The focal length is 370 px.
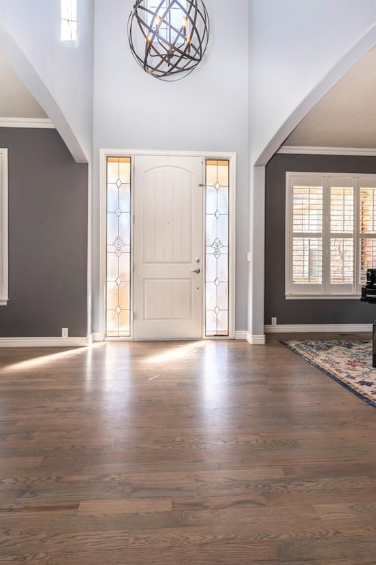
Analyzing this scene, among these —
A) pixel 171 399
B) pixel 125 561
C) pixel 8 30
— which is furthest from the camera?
pixel 171 399

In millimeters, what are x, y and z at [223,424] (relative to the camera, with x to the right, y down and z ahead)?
(249, 1008, 2687)

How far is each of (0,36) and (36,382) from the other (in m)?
2.83

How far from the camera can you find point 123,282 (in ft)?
16.9

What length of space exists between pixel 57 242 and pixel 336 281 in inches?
166

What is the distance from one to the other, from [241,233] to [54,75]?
3110 millimetres

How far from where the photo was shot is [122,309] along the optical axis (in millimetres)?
5199

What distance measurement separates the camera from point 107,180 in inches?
199

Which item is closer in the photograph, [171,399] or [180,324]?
[171,399]

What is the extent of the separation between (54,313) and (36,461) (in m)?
2.92

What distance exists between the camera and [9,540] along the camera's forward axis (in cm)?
160

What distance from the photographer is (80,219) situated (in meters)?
4.85

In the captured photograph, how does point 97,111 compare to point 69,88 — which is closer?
point 69,88

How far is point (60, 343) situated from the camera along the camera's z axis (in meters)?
4.88

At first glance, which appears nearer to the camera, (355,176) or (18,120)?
(18,120)

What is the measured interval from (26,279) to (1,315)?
0.57m

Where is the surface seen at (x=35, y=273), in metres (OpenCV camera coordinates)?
(-2.01, -0.12, 4.83)

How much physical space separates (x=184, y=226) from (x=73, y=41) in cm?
252

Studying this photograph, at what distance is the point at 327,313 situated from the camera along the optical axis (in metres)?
5.88

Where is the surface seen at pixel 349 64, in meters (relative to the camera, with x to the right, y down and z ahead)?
(1.10, -1.48, 2.46)

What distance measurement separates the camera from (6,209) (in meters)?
4.73

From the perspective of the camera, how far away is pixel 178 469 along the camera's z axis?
2.12 m

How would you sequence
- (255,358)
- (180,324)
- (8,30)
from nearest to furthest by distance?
(8,30) < (255,358) < (180,324)
